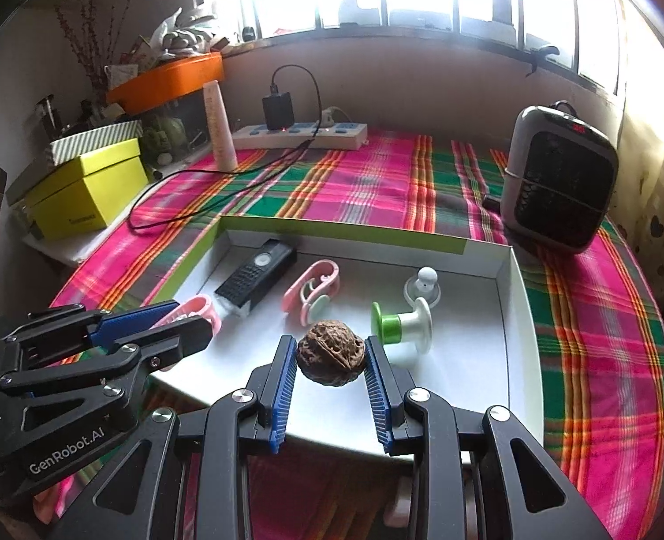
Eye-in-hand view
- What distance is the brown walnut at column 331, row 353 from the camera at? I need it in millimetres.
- 101 millimetres
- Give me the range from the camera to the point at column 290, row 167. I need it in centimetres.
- 35.6 centimetres
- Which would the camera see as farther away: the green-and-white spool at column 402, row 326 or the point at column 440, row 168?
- the point at column 440, row 168
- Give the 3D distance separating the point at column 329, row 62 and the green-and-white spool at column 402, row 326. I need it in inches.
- 21.0 inches
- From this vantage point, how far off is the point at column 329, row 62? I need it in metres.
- 0.430 metres
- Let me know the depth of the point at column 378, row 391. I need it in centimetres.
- 8.3 centimetres
